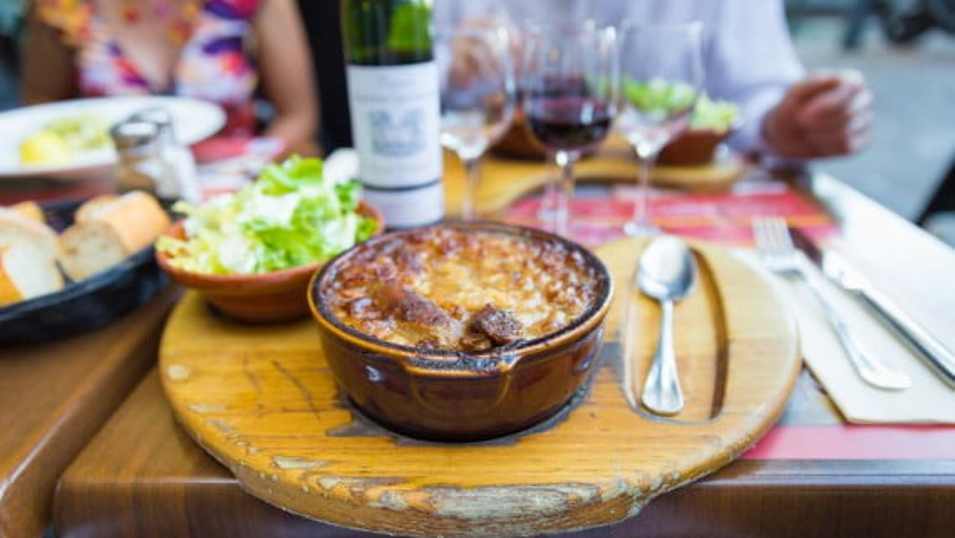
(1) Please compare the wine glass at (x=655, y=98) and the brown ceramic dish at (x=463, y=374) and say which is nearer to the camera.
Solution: The brown ceramic dish.
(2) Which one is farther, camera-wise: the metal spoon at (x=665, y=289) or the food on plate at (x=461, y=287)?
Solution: The metal spoon.
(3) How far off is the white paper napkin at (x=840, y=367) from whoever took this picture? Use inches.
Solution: 17.1 in.
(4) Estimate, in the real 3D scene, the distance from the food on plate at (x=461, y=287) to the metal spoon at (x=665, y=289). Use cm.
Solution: 14.7 cm.
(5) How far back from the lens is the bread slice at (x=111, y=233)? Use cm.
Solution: 49.7 cm.
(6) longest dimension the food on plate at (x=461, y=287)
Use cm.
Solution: 14.4 cm.
